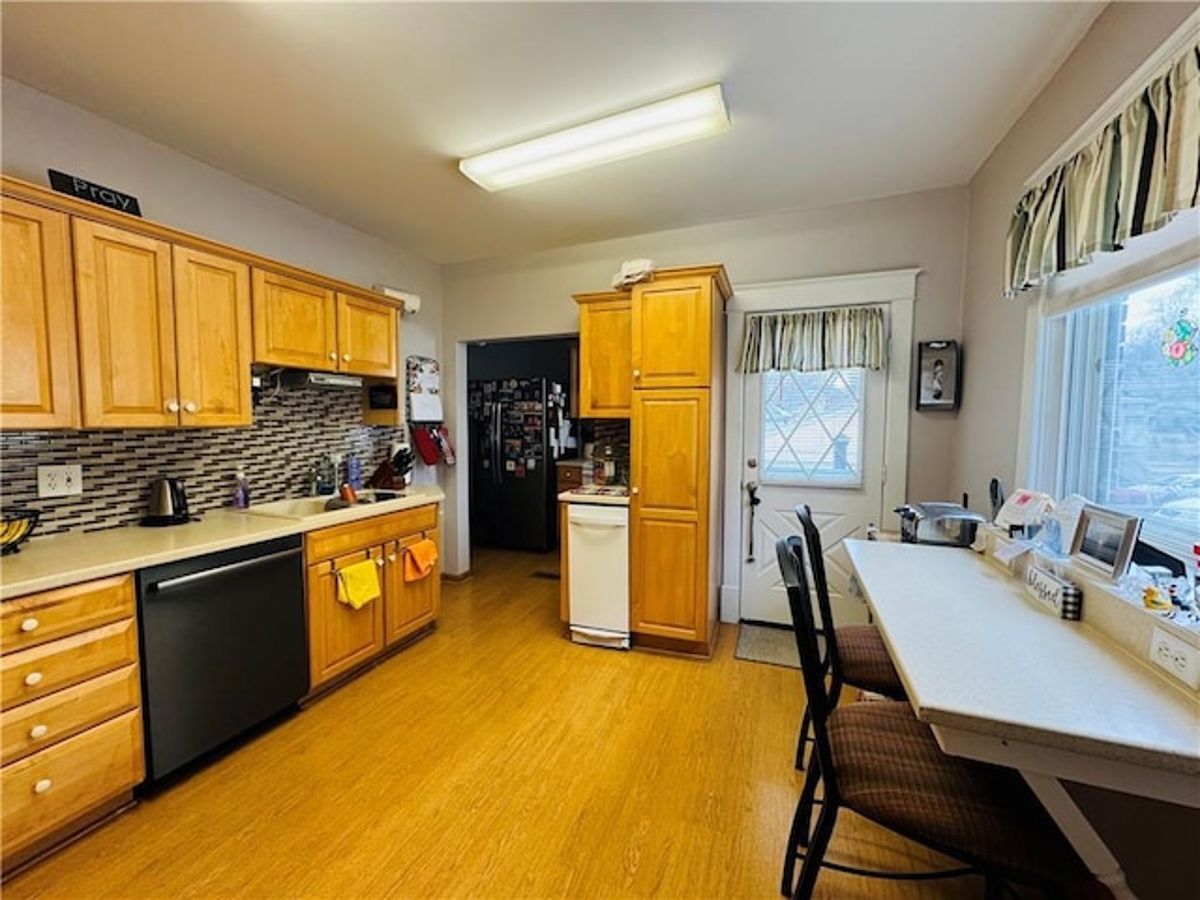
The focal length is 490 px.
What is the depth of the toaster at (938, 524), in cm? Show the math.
Endpoints: (894, 511), (983, 518)
Actual size ≈ 38.7 cm
Apparent size = √((983 - 894)² + (518 - 511)²) = 89 px
Depth = focal length × actual size / apparent size = 490 × 38.7 / 89 = 213.1 cm
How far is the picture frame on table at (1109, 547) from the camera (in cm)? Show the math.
Endpoints: (1125, 513), (1104, 578)
Actual size ≈ 19.2 cm
Apparent size = √((1125 - 1104)² + (578 - 513)²) = 68 px
Depth = focal length × actual size / apparent size = 490 × 19.2 / 68 = 138.4 cm
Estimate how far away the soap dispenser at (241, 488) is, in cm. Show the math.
Endpoints: (241, 467), (241, 509)
Actual size ≈ 22.2 cm
Apparent size = 509 - 467 = 42 px
Depth = focal length × actual size / apparent size = 490 × 22.2 / 42 = 259.0 cm
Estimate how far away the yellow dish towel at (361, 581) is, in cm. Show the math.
Endpoints: (358, 561), (358, 610)
Actual size ≈ 24.6 cm
Apparent size = 610 - 561 = 49 px
Depth = focal length × actual size / apparent size = 490 × 24.6 / 49 = 246.0 cm
